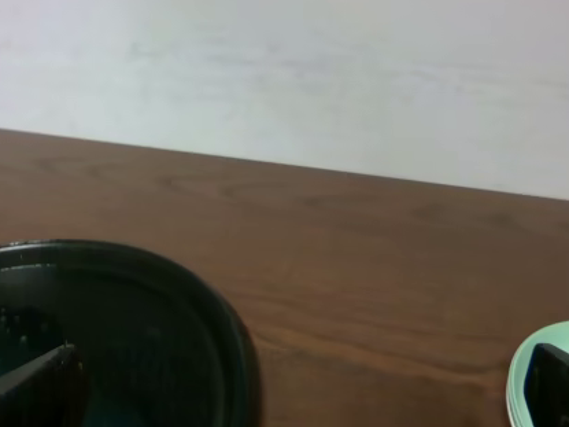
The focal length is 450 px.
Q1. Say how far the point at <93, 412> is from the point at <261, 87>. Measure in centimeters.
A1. 43.1cm

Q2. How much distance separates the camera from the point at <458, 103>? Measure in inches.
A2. 20.5in

